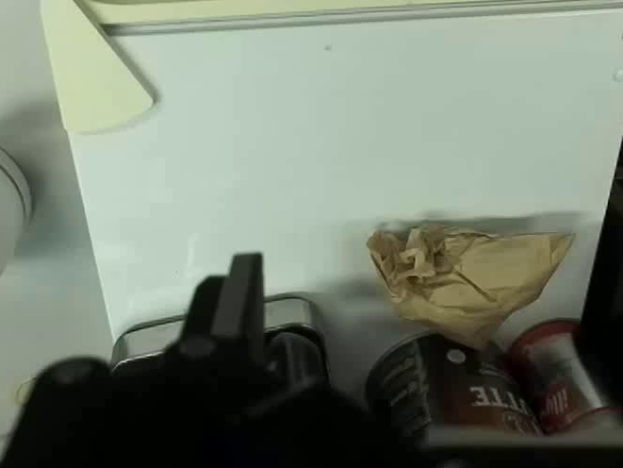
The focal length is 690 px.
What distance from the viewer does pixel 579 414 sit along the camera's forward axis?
60.0 centimetres

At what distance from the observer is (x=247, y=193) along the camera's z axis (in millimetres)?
579

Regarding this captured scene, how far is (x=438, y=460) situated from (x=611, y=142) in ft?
1.86

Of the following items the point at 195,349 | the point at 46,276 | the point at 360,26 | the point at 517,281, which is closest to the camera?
the point at 195,349

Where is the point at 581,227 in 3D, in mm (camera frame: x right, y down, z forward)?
(247, -6, 629)

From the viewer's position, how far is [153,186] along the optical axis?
0.57 metres

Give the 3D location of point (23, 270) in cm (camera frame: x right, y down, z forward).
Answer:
(-30.3, 3.8, 73.7)

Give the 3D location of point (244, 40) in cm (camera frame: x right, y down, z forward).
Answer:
(-5.0, -14.5, 51.3)

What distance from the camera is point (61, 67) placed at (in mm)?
510

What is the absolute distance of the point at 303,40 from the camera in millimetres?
517

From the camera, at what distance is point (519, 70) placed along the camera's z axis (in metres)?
0.54

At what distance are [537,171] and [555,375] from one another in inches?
7.54

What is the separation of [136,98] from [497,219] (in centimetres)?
32.6

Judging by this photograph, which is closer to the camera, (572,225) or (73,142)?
(73,142)

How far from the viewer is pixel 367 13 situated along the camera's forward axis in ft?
1.71

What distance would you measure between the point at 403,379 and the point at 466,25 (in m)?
0.33

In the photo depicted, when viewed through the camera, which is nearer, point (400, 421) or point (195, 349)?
point (195, 349)

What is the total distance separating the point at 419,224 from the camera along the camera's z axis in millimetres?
611

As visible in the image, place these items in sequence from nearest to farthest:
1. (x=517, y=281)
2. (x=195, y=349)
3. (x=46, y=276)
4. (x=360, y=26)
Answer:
(x=195, y=349) < (x=360, y=26) < (x=517, y=281) < (x=46, y=276)

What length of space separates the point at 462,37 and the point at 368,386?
1.170 ft

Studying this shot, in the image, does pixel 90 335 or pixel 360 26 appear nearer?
pixel 360 26

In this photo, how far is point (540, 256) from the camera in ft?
1.90

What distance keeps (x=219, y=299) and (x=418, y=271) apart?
0.45 meters
